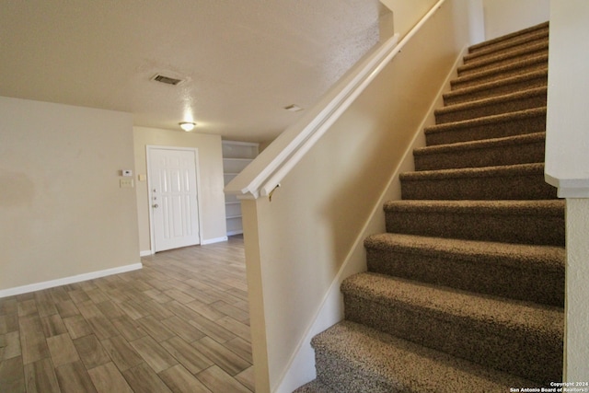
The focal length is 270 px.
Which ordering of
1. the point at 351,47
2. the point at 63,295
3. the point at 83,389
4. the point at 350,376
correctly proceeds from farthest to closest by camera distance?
the point at 63,295 > the point at 351,47 > the point at 83,389 > the point at 350,376

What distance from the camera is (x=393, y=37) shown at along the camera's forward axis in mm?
1870

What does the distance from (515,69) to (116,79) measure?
3753 mm

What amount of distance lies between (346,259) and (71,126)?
12.9ft

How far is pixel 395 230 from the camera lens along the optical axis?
1.63 metres

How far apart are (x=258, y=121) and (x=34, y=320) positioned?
3921 millimetres

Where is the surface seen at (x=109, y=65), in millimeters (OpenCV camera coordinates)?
(-1721, -1212, 2465)

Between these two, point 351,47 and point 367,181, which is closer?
point 367,181

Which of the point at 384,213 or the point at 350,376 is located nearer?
the point at 350,376

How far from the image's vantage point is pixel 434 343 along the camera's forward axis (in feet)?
3.53

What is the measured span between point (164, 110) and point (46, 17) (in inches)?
84.2

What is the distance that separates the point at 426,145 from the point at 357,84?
974 mm

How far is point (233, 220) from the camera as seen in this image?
268 inches

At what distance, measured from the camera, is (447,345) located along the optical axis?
1044mm

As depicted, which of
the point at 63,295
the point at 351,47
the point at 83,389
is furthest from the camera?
the point at 63,295

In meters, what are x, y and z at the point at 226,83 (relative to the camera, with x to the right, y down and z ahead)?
(-0.77, -1.29, 3.03)

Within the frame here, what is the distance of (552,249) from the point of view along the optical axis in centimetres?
107

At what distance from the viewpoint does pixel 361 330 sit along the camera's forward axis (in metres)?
1.24

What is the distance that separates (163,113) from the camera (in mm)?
4023

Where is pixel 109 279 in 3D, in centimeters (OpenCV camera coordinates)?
(-243, 109, 350)

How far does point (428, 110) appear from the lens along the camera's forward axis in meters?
2.25

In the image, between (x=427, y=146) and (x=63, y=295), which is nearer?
(x=427, y=146)

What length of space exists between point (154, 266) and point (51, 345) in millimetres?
2135
